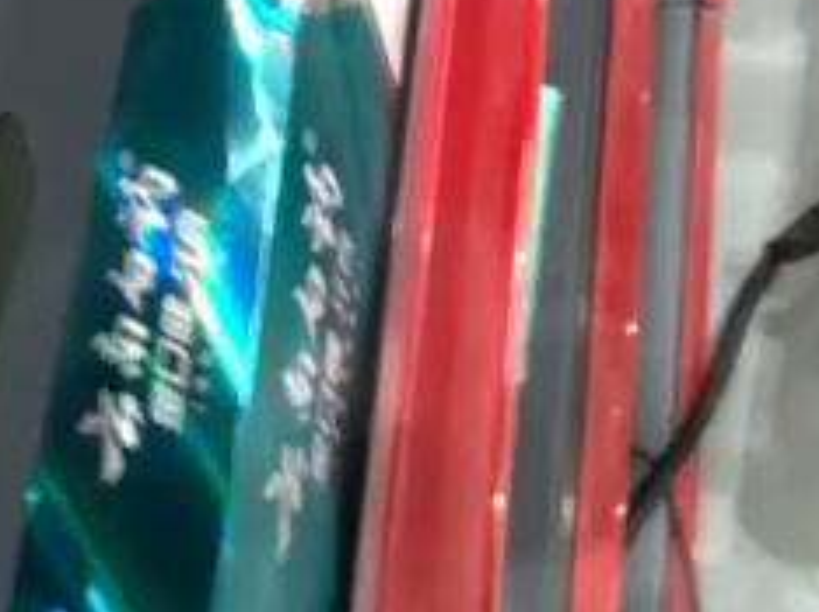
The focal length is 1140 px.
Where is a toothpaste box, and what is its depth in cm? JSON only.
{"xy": [187, 550], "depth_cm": 17.8}
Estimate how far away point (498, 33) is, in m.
0.253
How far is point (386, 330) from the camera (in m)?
0.223
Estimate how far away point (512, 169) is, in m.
0.251
